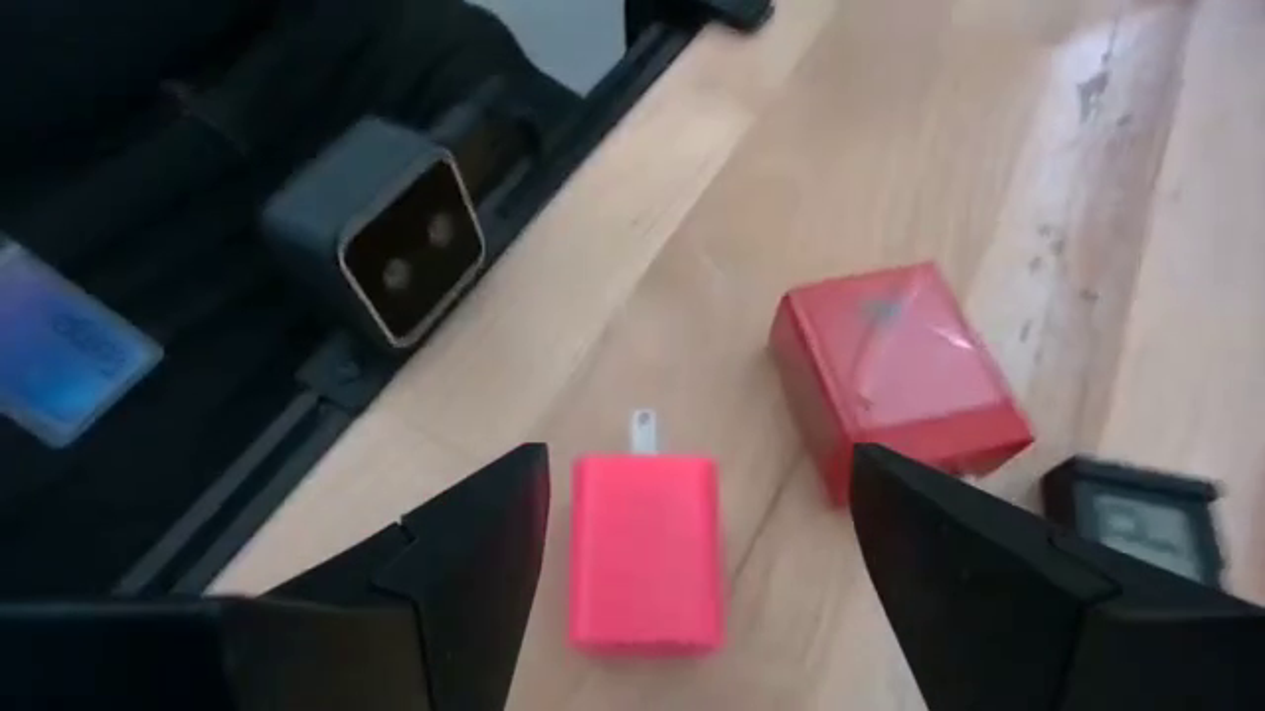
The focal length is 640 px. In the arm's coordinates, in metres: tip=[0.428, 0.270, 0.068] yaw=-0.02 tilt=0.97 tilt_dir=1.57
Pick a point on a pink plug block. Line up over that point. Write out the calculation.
Pink plug block: pixel (647, 550)
Spot straight below the gripper: (692, 518)
Gap right in the image: about -0.009 m
Gap up in the image: about -0.006 m
Image right, in the arm's axes = (cos(yaw), sin(yaw)) = (cos(-0.02), sin(-0.02)) = (1.000, -0.020)
Image up, in the arm's axes = (-sin(yaw), cos(yaw)) = (0.020, 1.000)
Move = gap right * image right + gap up * image up = -0.009 * (1.000, -0.020) + (-0.006) * (0.020, 1.000) = (-0.009, -0.006) m
Target = tip + move = (0.428, 0.270) + (-0.009, -0.006) = (0.419, 0.264) m
Length of the move = sqrt((-0.009)^2 + (-0.006)^2) = 0.011 m
Lined up before moving (within 0.02 m)? 0.011 < 0.02, so yes
